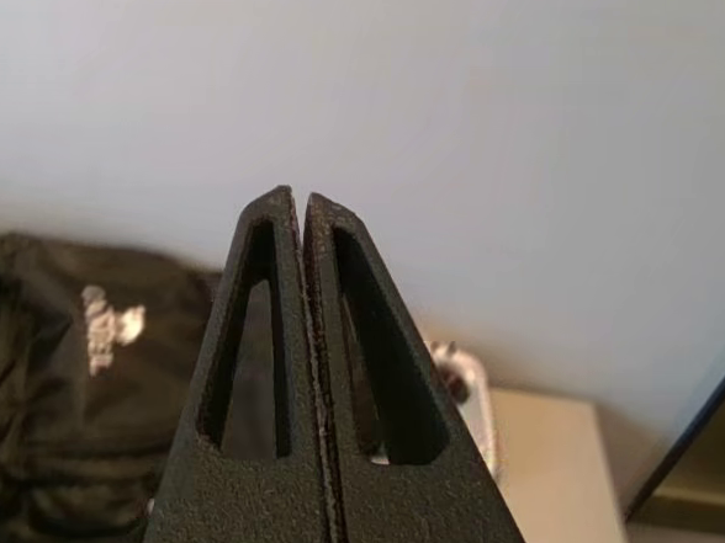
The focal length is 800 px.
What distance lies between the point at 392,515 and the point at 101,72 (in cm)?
62.9

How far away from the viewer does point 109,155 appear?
2.282 feet

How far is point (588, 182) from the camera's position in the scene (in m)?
0.722

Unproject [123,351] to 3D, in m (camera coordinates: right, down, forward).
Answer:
(-0.206, 0.069, 0.668)

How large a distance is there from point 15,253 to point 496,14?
46.7cm

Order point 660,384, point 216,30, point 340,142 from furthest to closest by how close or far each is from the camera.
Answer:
1. point 660,384
2. point 340,142
3. point 216,30

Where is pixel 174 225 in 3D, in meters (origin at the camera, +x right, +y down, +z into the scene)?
(-0.182, -0.044, 0.754)

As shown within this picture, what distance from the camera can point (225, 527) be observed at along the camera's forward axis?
7.4cm

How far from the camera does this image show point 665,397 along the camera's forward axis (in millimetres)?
921

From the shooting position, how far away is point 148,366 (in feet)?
2.200

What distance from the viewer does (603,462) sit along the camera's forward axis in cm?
86.0

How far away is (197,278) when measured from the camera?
2.479ft

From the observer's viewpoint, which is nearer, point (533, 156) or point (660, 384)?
point (533, 156)

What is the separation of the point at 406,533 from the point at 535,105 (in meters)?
0.627

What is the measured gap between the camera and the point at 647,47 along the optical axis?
0.635 meters

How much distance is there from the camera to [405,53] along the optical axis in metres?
0.633

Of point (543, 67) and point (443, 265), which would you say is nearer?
point (543, 67)

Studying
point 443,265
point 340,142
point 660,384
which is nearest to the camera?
point 340,142

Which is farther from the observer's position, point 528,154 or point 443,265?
point 443,265

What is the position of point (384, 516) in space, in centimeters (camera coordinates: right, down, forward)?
(0.2, 2.3, 7.8)

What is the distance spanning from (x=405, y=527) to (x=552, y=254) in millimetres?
722

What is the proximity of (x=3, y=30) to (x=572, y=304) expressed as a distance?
58.3 cm

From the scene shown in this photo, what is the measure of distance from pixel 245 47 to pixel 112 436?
1.087ft
